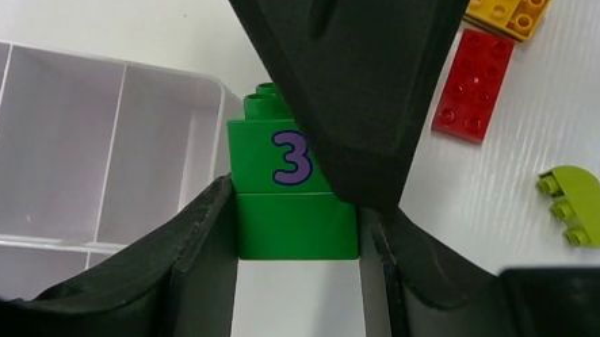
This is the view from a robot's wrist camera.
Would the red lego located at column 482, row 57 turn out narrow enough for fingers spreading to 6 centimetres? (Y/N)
Y
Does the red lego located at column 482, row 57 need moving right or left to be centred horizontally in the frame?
left
